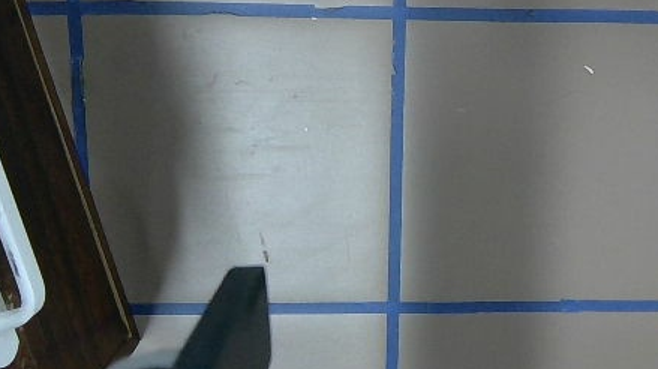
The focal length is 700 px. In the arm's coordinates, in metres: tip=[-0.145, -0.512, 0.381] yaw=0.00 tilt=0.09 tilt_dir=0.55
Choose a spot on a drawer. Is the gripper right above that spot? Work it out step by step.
Drawer: at (65, 218)
Where the gripper would land: (416, 81)
Error right in the image: about -0.249 m
Error up in the image: about -0.084 m
Image right, in the arm's axes = (cos(yaw), sin(yaw)) = (cos(0.00), sin(0.00)) = (1.000, 0.000)
Image up, in the arm's axes = (-sin(yaw), cos(yaw)) = (0.000, 1.000)
Move = error right * image right + error up * image up = -0.249 * (1.000, 0.000) + (-0.084) * (0.000, 1.000) = (-0.249, -0.084) m
Goal = tip + move = (-0.145, -0.512) + (-0.249, -0.084) = (-0.394, -0.596) m
Length of the move = sqrt((-0.249)^2 + (-0.084)^2) = 0.263 m
Lined up (within 0.02 m)? 0.263 >= 0.02, so no
